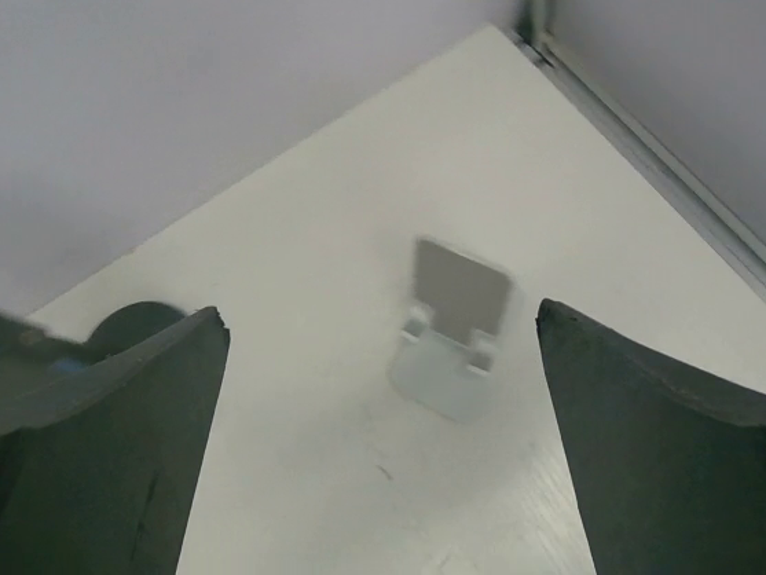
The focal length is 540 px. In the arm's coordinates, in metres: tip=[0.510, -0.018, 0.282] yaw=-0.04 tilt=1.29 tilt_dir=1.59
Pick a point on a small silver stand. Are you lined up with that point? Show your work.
Small silver stand: pixel (447, 354)
Spot straight below the gripper: (461, 415)
Offset right in the image ≈ -0.008 m
Offset up in the image ≈ 0.045 m
Image right, in the arm's axes = (cos(yaw), sin(yaw)) = (cos(-0.04), sin(-0.04)) = (0.999, -0.040)
Image up, in the arm's axes = (-sin(yaw), cos(yaw)) = (0.040, 0.999)
Move = offset right * image right + offset up * image up = -0.008 * (0.999, -0.040) + 0.045 * (0.040, 0.999) = (-0.006, 0.045) m
Goal = tip + move = (0.510, -0.018) + (-0.006, 0.045) = (0.504, 0.027) m
Length of the move = sqrt((-0.006)^2 + 0.045^2) = 0.045 m
Lined up (within 0.02 m)? 0.045 >= 0.02, so no
